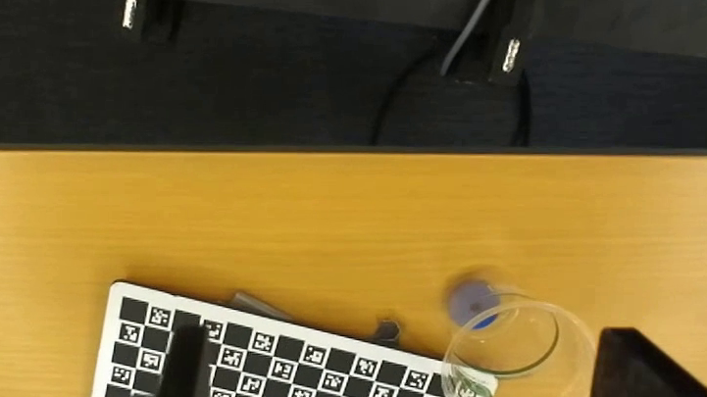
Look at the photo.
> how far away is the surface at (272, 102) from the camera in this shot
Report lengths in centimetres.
Its depth is about 150.6 centimetres.
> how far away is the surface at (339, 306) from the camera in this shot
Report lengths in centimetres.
Its depth is about 54.3 centimetres.
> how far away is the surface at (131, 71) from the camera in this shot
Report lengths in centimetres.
Its depth is about 148.0 centimetres.
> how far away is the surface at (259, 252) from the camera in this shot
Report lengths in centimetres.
Its depth is about 52.7 centimetres.
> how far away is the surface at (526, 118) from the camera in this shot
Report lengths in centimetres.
Its depth is about 151.4 centimetres.
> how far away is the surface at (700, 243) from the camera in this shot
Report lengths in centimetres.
Its depth is about 54.2 centimetres.
